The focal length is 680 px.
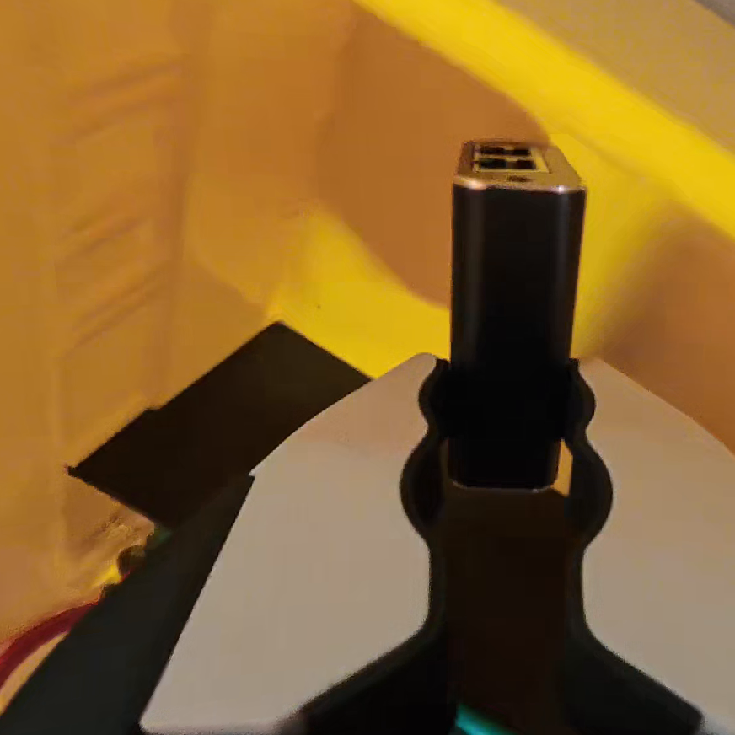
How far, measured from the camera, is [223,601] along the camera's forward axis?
8.0 cm

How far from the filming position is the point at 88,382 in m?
0.162

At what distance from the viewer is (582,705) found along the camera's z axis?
70mm

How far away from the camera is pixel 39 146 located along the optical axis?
111mm

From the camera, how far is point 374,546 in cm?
8.4

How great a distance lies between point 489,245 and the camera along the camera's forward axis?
0.108 metres
